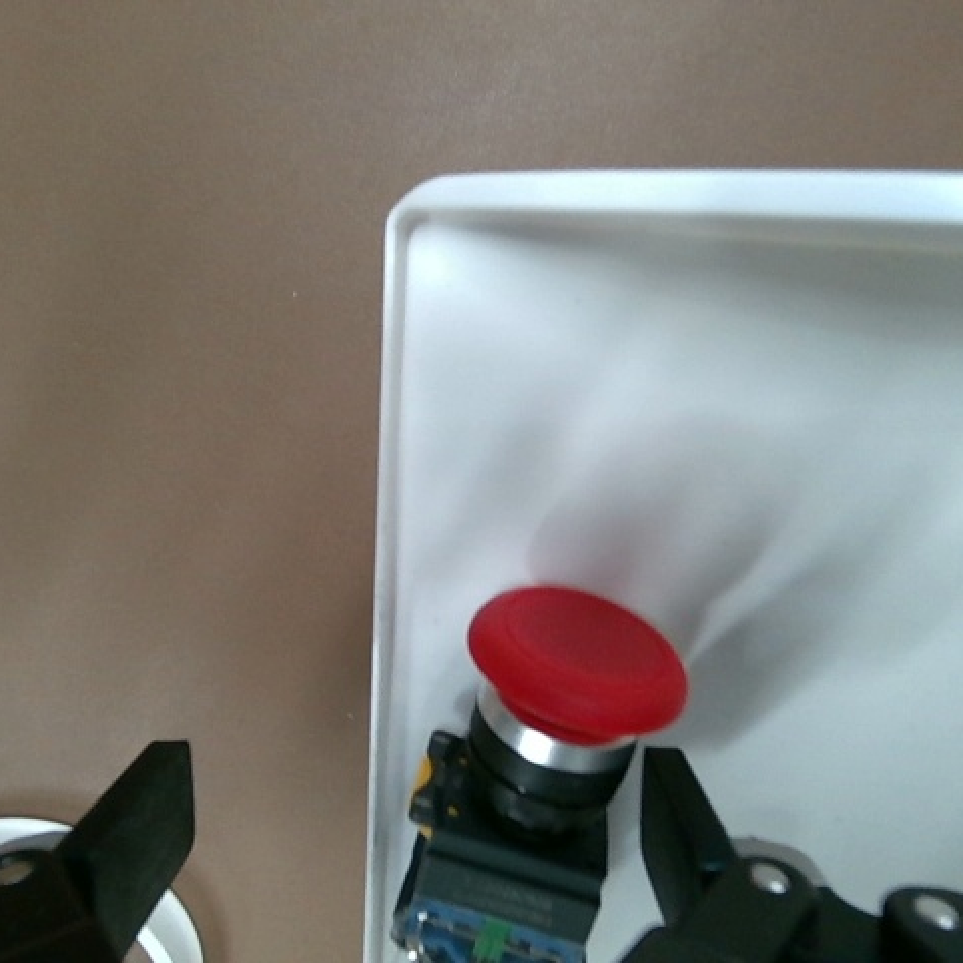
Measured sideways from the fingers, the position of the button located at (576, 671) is 3 centimeters right.
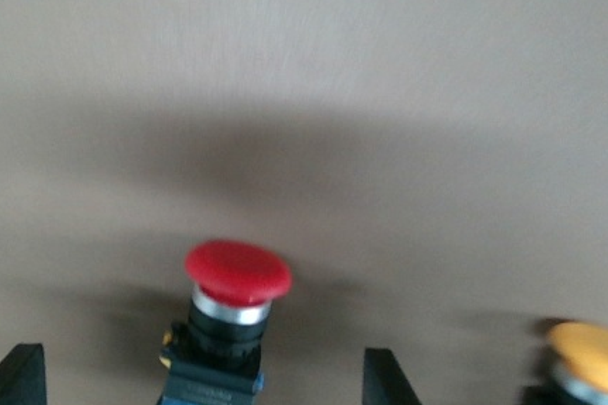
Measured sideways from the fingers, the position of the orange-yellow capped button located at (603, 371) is 14 centimeters right.
